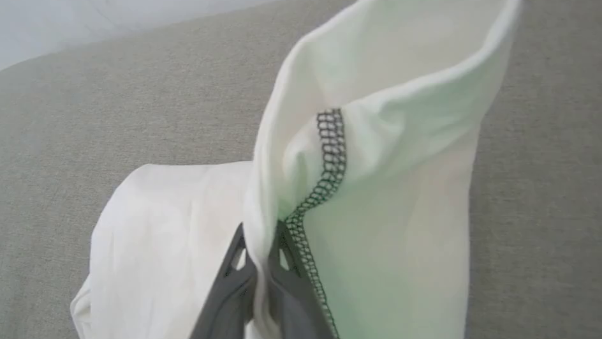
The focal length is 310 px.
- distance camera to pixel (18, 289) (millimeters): 230
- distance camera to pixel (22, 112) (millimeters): 369
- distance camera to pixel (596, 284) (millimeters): 159
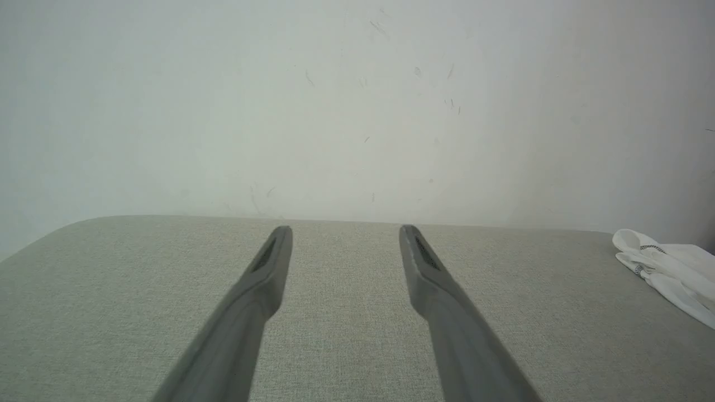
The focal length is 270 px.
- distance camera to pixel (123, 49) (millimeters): 464
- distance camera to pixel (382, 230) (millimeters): 439
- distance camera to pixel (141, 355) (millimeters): 216
